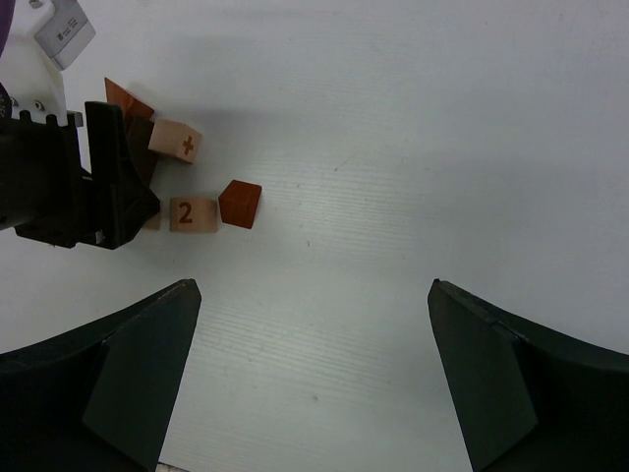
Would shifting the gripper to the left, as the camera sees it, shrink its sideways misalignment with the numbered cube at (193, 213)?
yes
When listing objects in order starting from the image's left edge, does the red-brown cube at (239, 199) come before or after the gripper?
before
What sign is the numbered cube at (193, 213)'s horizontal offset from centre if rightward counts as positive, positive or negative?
negative
